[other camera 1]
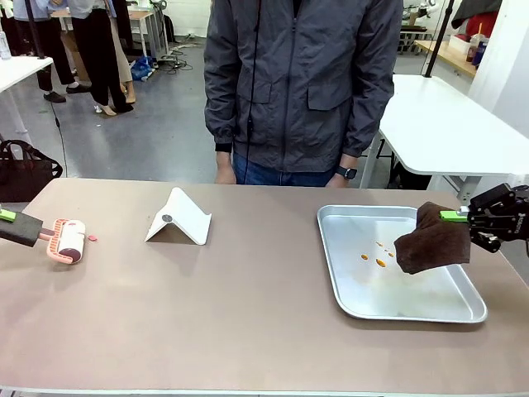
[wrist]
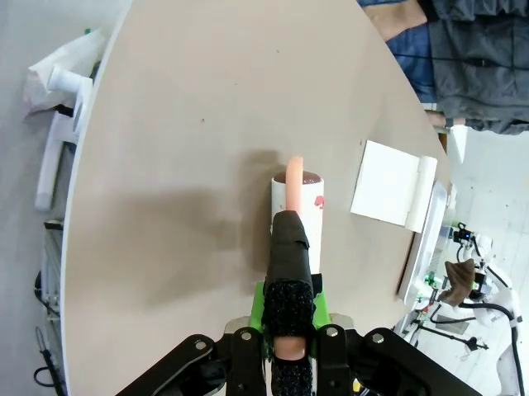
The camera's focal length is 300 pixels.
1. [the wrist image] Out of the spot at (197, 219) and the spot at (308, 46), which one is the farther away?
spot at (308, 46)
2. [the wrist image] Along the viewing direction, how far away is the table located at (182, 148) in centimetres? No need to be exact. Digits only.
20
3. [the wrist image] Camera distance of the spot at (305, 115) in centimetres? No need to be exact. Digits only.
29
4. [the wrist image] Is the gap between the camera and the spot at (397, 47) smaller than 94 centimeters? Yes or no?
yes
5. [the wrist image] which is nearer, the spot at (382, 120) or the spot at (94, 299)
spot at (94, 299)
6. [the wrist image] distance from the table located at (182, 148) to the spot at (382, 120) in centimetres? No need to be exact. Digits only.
34
